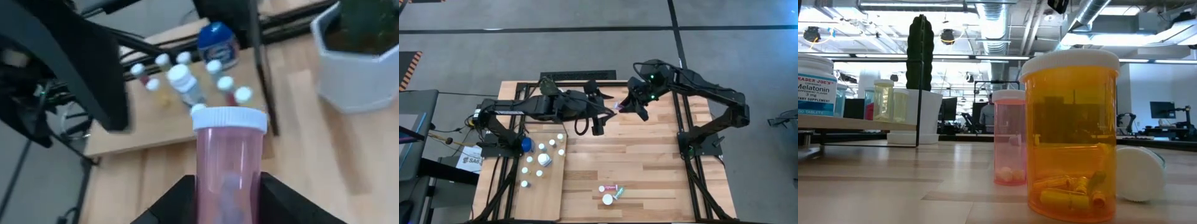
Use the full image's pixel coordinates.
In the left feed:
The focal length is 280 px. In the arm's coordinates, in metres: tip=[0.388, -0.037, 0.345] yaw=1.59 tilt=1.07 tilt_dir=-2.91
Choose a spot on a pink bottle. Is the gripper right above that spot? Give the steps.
Pink bottle: pixel (224, 189)
Where the gripper would land: (223, 186)
Gap right in the image ≈ 0.004 m
Gap up in the image ≈ -0.008 m
Image right, in the arm's axes = (cos(yaw), sin(yaw)) = (cos(1.59), sin(1.59)) = (-0.019, 1.000)
Image up, in the arm's axes = (-sin(yaw), cos(yaw)) = (-1.000, -0.019)
Move = gap right × image right + gap up × image up = 0.004 × (-0.019, 1.000) + (-0.008) × (-1.000, -0.019) = (0.008, 0.004) m
Goal = tip + move = (0.388, -0.037) + (0.008, 0.004) = (0.396, -0.033) m
Length of the move = √(0.008² + 0.004²) = 0.009 m
Lined up (within 0.02 m)? 0.009 < 0.02, so yes
